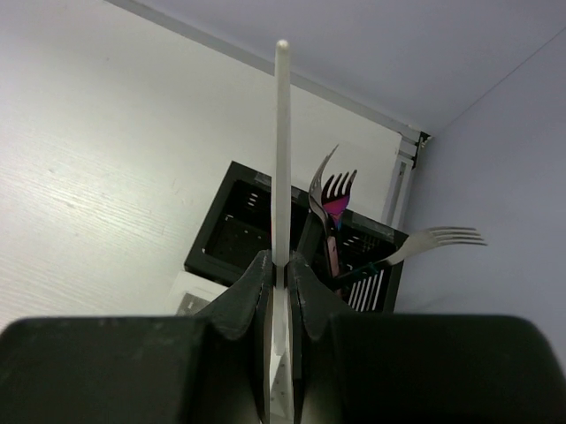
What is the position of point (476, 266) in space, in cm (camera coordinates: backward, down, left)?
(-36.0, 5.8, -20.4)

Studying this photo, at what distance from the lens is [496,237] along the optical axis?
349 millimetres

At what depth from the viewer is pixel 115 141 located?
17.36 inches

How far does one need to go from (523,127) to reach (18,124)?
58.6 cm

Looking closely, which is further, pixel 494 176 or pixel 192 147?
pixel 192 147

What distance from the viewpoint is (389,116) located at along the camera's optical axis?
0.562 metres

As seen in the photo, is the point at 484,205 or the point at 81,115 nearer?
the point at 484,205

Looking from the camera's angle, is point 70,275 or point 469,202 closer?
point 70,275

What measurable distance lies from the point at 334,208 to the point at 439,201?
9.13 inches

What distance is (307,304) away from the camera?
0.287 ft

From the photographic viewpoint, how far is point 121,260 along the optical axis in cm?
39.8

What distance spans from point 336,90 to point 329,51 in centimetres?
7.1

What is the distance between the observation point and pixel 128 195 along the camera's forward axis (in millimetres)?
423

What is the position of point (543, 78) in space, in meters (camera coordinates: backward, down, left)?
(-0.371, -0.143, -0.284)

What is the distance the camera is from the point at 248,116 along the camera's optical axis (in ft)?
1.631

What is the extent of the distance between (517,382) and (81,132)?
50.0cm

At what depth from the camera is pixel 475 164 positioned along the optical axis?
16.98 inches
